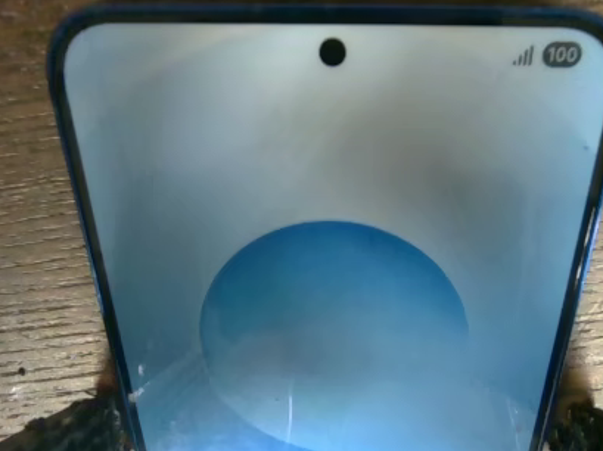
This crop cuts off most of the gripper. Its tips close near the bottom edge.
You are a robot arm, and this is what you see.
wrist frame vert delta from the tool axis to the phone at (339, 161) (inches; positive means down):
-2.1
